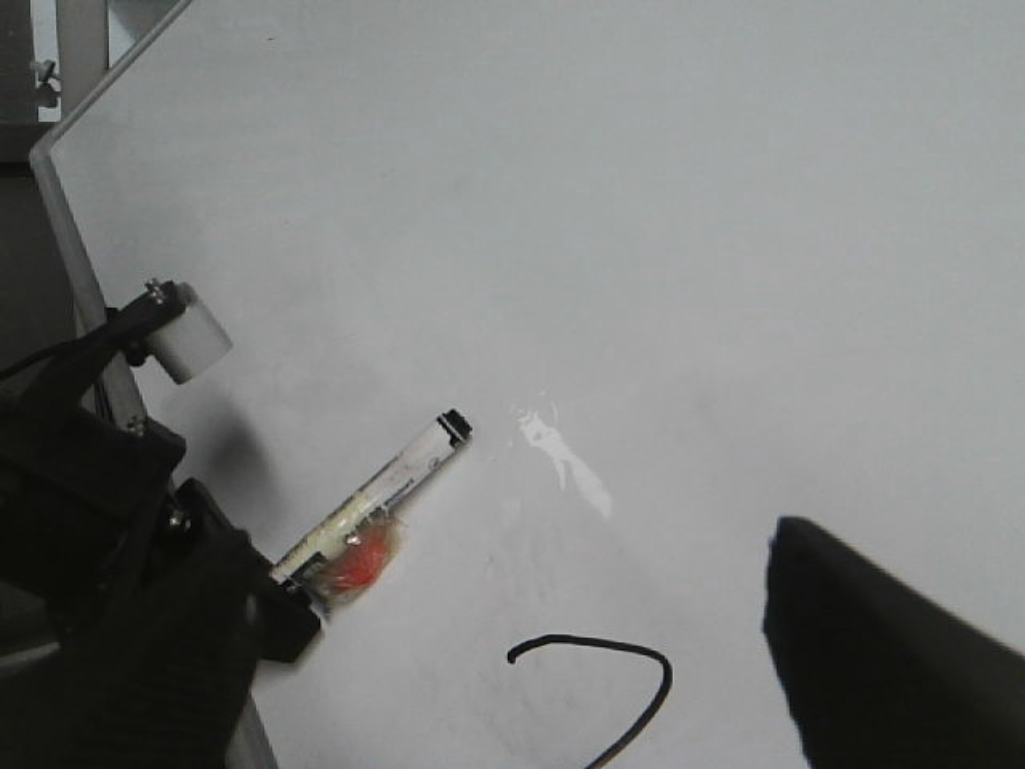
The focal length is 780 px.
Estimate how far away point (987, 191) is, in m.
0.276
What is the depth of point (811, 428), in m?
0.275
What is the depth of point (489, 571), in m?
0.311
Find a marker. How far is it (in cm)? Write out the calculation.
Location: (436, 444)
Endpoints: (302, 583), (465, 420)
Size in pixels = sqrt((465 - 302)^2 + (583 - 420)^2) = 231 px
Physical size ≈ 9.5 cm
Distance from the camera = focal length * physical size / size in pixels = 780 * 9.5 / 231 = 32.1 cm
